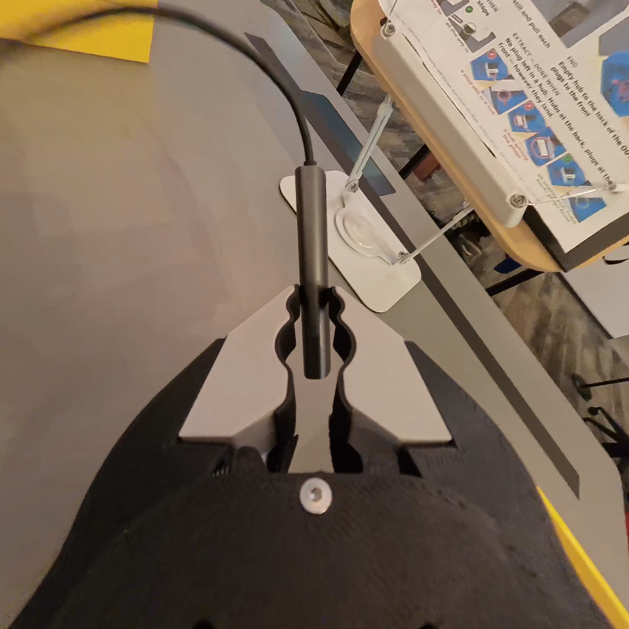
<question>Of pixel (x=403, y=311) and pixel (x=510, y=92), which one is farther from the camera?</question>
<answer>Pixel (x=403, y=311).</answer>
<question>Measure pixel (x=372, y=383) to pixel (x=598, y=41), straight line.</question>
<answer>14.4 inches.</answer>
<question>What distance is pixel (x=372, y=383) from the camera at?</question>
<answer>3.1 inches.</answer>
<question>how far away is pixel (x=403, y=311) from pixel (x=510, y=92)</question>
<answer>9.5 inches.</answer>
<question>What's the depth to pixel (x=614, y=394)?</question>
<answer>111.0 inches.</answer>
<question>How far is pixel (x=301, y=397) from where the picture was taken?</question>
<answer>9.5 inches.</answer>
